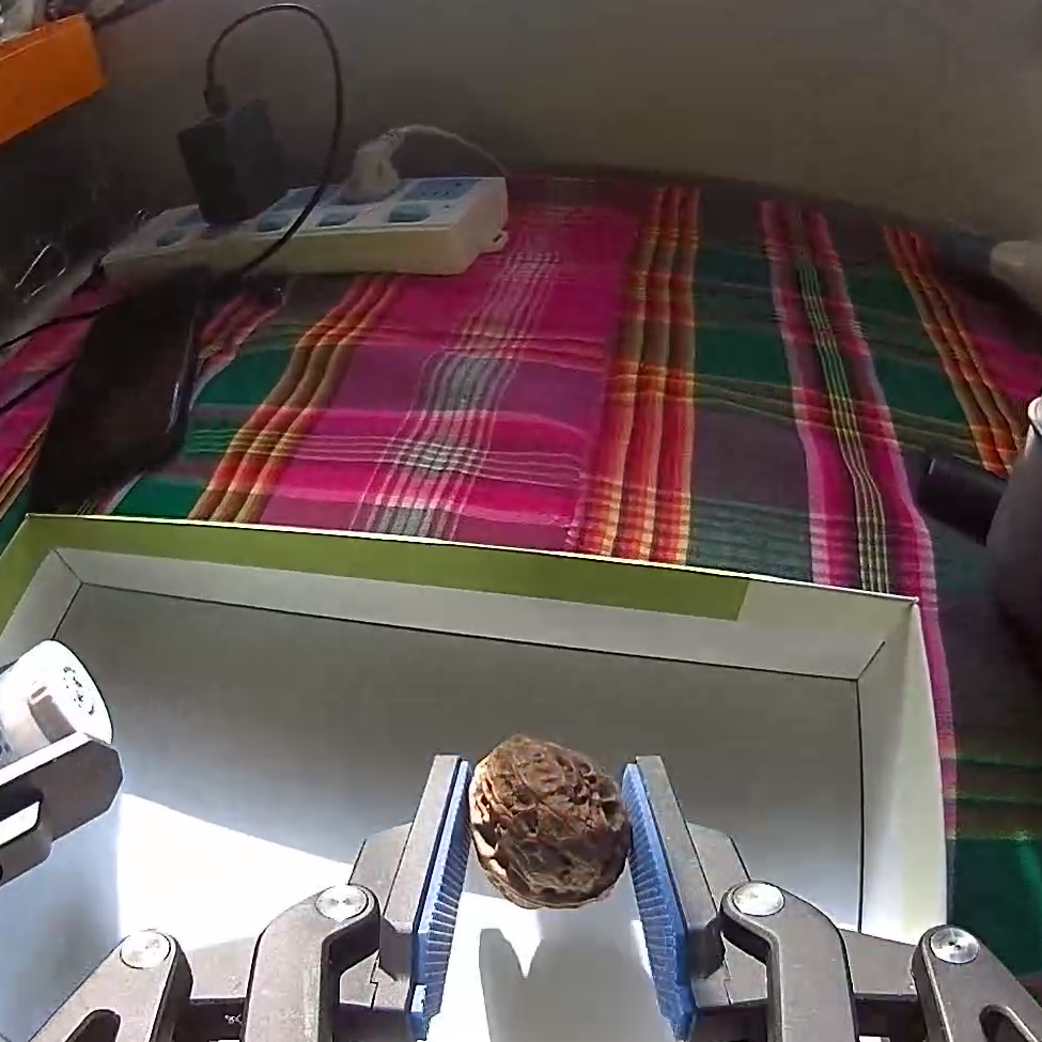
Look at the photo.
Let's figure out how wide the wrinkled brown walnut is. 26 mm
